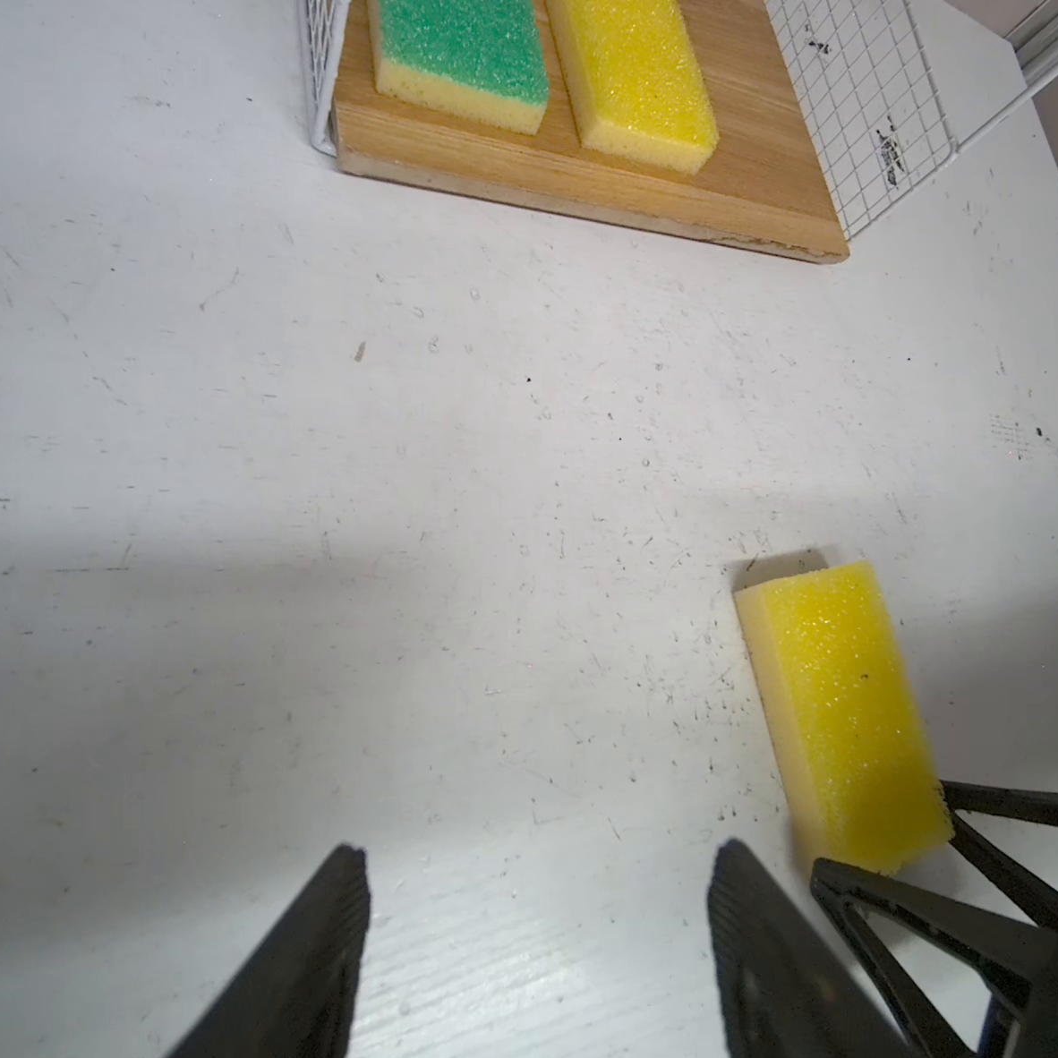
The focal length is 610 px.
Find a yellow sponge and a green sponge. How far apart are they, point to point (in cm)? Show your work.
Yellow sponge: pixel (871, 818), depth ≈ 24.2 cm
Green sponge: pixel (459, 57), depth ≈ 23.3 cm
Difference in the image plane ≈ 32.3 cm
Depth difference = 24.2 - 23.3 = 0.9 cm
Total distance = sqrt(difference in the image plane^2 + depth difference^2) = sqrt(32.3^2 + 0.9^2) = 32.3 cm
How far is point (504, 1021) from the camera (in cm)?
18.5
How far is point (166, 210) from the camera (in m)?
0.205
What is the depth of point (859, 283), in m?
0.380
